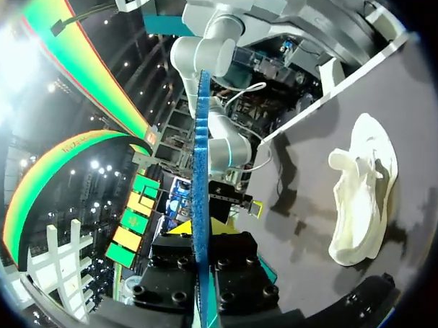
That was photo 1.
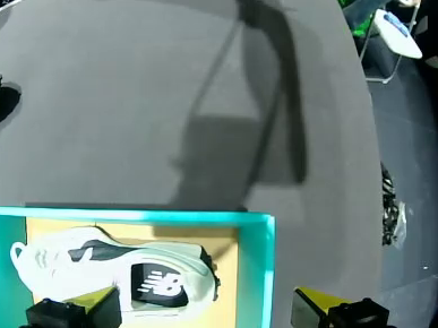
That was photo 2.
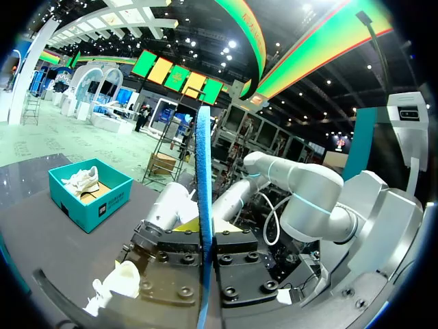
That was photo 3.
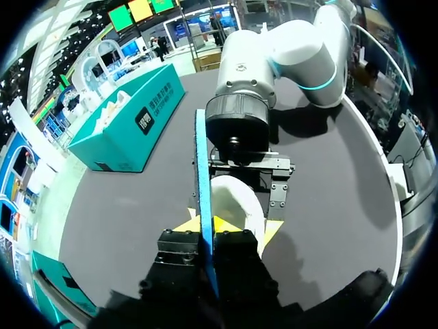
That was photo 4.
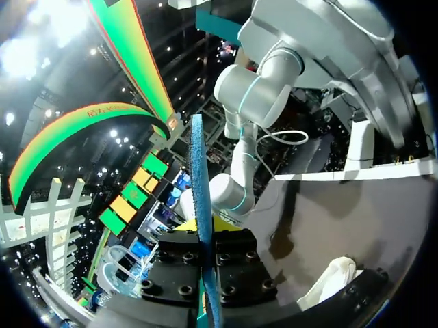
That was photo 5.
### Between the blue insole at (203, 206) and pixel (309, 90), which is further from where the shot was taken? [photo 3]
pixel (309, 90)

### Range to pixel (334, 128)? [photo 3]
16.2 feet

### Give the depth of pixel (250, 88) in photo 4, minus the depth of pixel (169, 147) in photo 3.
-16.0 feet

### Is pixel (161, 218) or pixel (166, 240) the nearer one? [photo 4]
pixel (166, 240)

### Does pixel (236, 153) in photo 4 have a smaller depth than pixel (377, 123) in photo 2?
yes

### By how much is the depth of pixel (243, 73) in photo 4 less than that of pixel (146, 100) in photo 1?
18.7 feet

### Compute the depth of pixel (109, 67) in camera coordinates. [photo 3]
11.3 feet

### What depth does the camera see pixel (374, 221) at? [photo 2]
1.2 feet

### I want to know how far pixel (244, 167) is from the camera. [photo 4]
0.5 feet

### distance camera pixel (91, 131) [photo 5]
10.4 feet

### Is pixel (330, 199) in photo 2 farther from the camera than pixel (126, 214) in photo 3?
no

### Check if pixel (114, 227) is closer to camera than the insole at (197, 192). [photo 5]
no

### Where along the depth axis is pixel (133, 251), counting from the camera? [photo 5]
16.2 feet

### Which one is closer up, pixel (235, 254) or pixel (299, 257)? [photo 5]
pixel (235, 254)

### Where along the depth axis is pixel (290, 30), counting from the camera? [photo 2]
1.4 feet

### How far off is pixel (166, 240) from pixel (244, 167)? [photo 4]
0.4 feet

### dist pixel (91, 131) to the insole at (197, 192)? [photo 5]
16.2 feet

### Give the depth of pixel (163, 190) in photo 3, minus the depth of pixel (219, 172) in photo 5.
-6.1 feet

